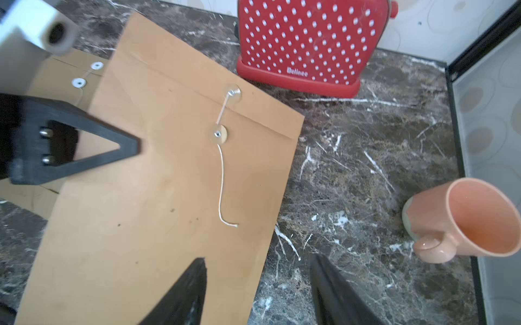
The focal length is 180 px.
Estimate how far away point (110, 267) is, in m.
0.19
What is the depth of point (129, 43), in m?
0.17
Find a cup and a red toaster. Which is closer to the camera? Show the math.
Cup: pixel (460, 218), depth: about 26.7 cm
Red toaster: pixel (308, 42), depth: about 32.1 cm
Comparison: 26.7 < 32.1
Answer: cup
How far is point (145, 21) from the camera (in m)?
0.17
